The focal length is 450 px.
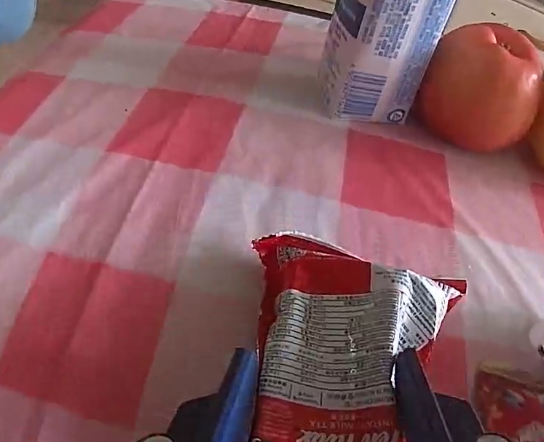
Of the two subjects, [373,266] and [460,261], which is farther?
[460,261]

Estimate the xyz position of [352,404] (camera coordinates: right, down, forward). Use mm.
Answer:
(21, 50, 113)

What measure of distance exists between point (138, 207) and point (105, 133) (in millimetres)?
53

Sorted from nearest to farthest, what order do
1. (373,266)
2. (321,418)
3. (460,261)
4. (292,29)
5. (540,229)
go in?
(321,418)
(373,266)
(460,261)
(540,229)
(292,29)

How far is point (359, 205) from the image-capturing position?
0.20 m

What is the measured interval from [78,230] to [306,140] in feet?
0.39

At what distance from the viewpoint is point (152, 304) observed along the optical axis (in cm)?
15.2

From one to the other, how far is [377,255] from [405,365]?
7.4cm

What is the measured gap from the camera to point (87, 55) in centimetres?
25.2

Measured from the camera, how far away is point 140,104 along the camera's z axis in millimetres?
224

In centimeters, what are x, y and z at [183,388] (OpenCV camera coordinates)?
(-2.9, 5.3, 13.4)

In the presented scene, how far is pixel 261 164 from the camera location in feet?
0.67

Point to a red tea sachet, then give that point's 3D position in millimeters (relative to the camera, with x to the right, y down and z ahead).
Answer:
(336, 423), at (16, 54, 111)

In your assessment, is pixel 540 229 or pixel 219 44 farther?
pixel 219 44

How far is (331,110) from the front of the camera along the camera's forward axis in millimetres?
235

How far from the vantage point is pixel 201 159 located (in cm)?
20.3

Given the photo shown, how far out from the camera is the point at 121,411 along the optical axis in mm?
126
